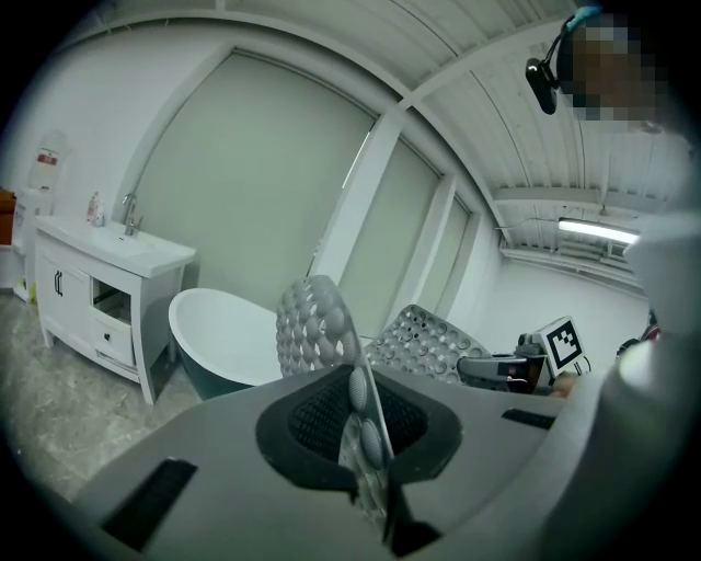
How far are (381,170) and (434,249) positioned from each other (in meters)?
0.963

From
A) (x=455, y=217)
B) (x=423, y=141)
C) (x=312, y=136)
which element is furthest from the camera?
(x=455, y=217)

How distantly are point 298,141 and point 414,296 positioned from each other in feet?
5.782

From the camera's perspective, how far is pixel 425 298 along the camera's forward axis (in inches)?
81.57

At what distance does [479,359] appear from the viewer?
198 mm

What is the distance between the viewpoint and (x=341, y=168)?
121.9 cm

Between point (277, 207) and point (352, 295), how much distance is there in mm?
978

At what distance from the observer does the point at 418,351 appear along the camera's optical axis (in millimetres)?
295

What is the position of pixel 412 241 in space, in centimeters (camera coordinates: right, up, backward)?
(68.0, 44.8, -173.4)

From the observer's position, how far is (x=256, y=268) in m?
1.133

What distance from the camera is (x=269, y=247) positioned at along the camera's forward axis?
1.140 metres

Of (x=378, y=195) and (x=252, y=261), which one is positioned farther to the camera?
(x=378, y=195)

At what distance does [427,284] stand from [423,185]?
3.947 ft

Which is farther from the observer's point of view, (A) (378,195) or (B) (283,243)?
(A) (378,195)

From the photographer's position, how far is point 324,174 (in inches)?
46.41

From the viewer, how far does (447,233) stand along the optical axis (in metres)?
1.997

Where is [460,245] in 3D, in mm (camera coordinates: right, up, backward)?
(1630, 538, -2166)
